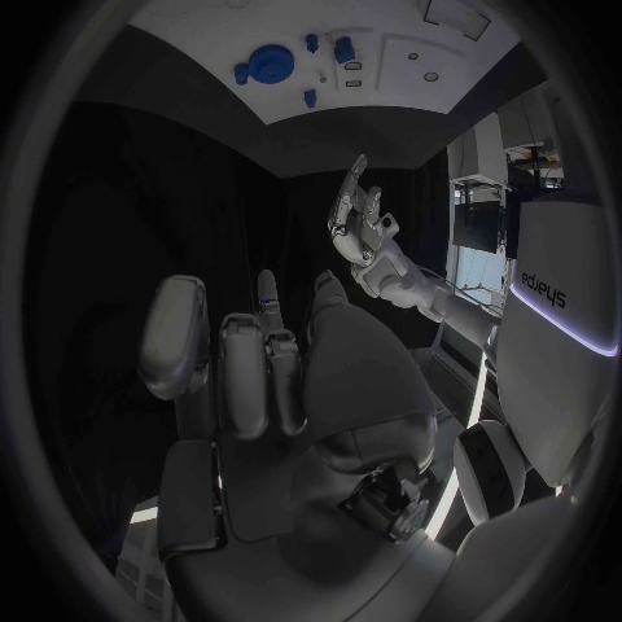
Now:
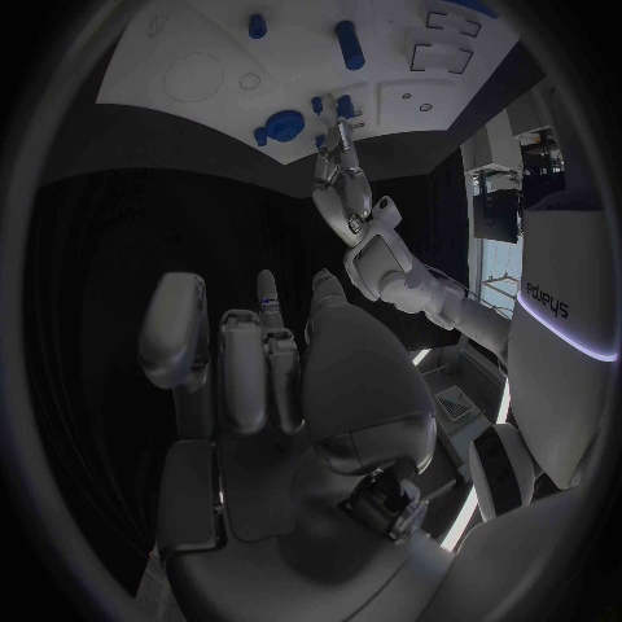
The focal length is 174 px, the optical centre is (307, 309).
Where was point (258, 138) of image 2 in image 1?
[238, 75]
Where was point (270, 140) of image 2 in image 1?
[251, 80]
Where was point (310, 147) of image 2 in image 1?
[297, 103]
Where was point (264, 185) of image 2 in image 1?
[242, 152]
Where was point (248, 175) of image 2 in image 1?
[223, 133]
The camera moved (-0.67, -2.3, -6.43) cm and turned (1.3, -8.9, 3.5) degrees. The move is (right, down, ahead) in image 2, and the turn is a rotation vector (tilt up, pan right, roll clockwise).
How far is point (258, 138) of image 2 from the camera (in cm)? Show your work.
In image 1: (238, 75)
Lens distortion: too large to triangulate
Depth ≈ 21.8 cm
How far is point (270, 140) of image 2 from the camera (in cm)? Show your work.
In image 1: (251, 80)
Lens distortion: too large to triangulate
Depth ≈ 25.5 cm
